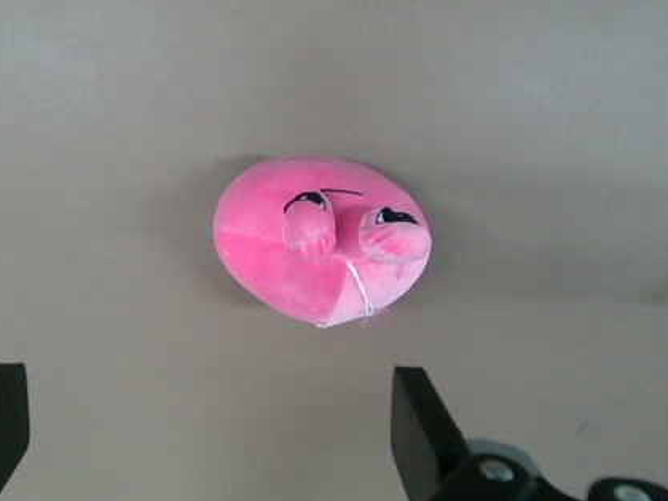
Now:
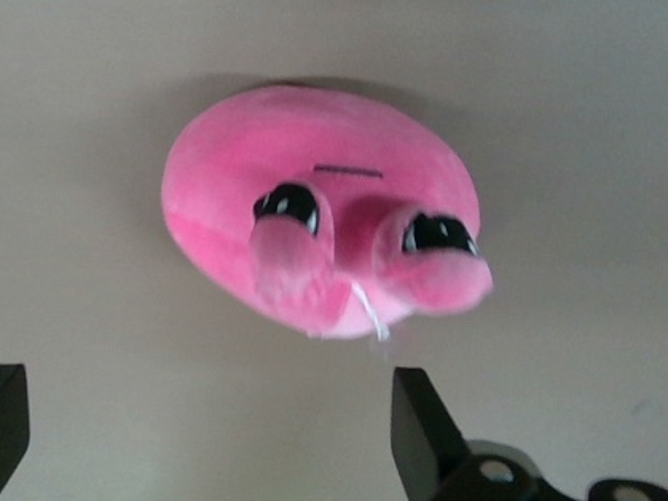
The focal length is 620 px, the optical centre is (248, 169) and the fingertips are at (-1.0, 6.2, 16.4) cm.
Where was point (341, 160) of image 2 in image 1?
[337, 185]
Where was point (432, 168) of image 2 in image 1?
[395, 195]
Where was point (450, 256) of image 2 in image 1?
[404, 223]
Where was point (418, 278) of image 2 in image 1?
[385, 235]
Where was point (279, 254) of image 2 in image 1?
[303, 216]
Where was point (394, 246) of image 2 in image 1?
[371, 222]
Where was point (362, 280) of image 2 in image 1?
[353, 259]
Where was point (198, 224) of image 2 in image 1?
[243, 236]
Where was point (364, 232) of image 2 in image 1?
[353, 224]
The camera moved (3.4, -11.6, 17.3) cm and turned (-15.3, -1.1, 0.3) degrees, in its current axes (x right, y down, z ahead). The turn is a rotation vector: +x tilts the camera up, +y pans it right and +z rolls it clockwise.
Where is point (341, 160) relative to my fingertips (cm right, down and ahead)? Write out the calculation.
Match in image 1: (337, 185)
Lens distortion: small
Without the rotation = (337, 185) rotated by (15.3, 1.1, -0.3) degrees = (352, 16)
Parallax in y = 16 − 160 = -144 px
Pixels from centre = 16 − 169 = -153 px
Depth = (focal length × move down − pixels from centre × move ahead) / parallax = (620 × (-11.6) − (-153) × 17.3) / (-144) = (-7192 − (-2646.9)) / (-144) = -4545.1 / (-144) = 31.6 cm
Right of the camera = (x − centre x) × depth / focal length = (341 − 248) × 31.6 / 620 = 4.7 cm
Down from the camera = (y − centre y) × depth / focal length = (160 − 169) × 31.6 / 620 = -0.5 cm
Offset = (right, down, depth) − fingertips = (4.7, -0.5, 31.6) − (-1.0, 6.2, 16.4) = (5.7, -6.7, 15.2) cm
Between the fingers? no
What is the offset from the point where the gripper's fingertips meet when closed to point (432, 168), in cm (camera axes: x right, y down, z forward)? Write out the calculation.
Match in image 1: (395, 195)
Lens distortion: small
Without the rotation = (395, 195) rotated by (15.3, 1.1, -0.3) degrees = (411, 26)
Parallax in y = 26 − 168 = -142 px
Pixels from centre = 26 − 169 = -143 px
Depth = (focal length × move down − pixels from centre × move ahead) / parallax = (620 × (-11.6) − (-143) × 17.3) / (-142) = (-7192 − (-2473.9)) / (-142) = -4718.1 / (-142) = 33.2 cm
Right of the camera = (x − centre x) × depth / focal length = (432 − 248) × 33.2 / 620 = 9.9 cm
Down from the camera = (y − centre y) × depth / focal length = (168 − 169) × 33.2 / 620 = -0.1 cm
Offset = (right, down, depth) − fingertips = (9.9, -0.1, 33.2) − (-1.0, 6.2, 16.4) = (10.9, -6.3, 16.8) cm
Between the fingers? no
